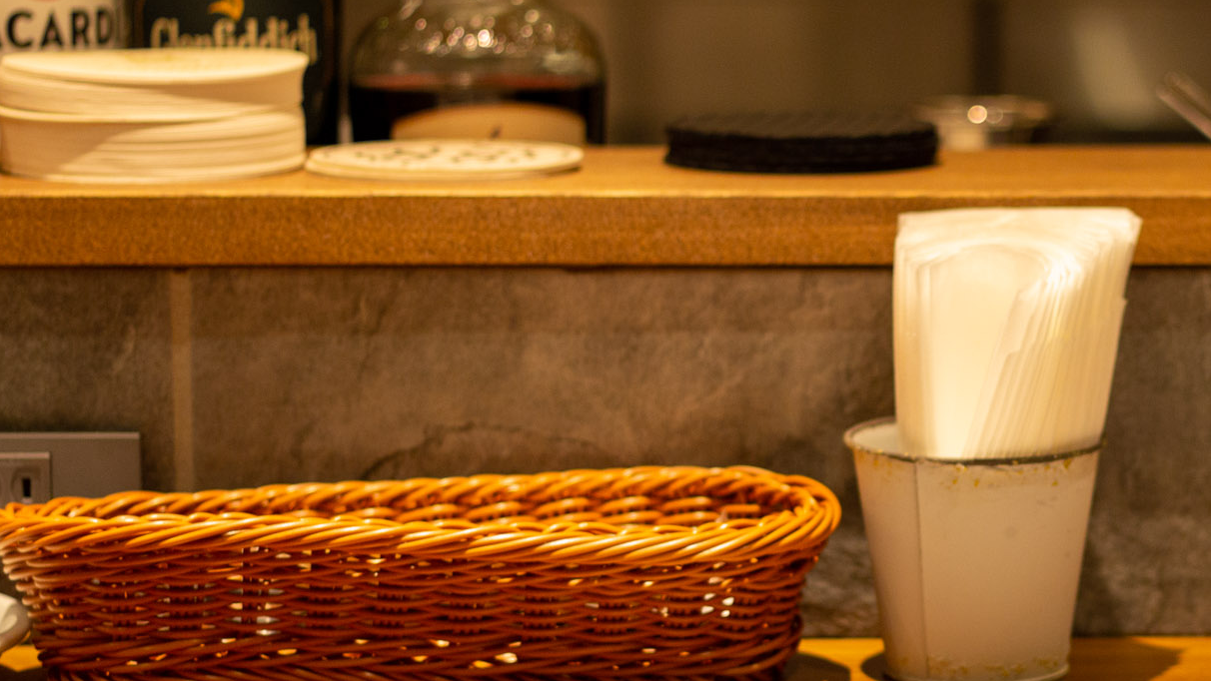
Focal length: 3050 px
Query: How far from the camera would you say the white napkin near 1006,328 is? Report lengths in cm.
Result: 91.9 cm
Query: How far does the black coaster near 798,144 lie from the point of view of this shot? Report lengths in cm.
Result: 103.9 cm
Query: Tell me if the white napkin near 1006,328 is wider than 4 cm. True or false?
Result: true
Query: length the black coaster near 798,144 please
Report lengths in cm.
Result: 9.1 cm
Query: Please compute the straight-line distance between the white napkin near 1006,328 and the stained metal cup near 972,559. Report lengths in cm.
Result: 7.5 cm
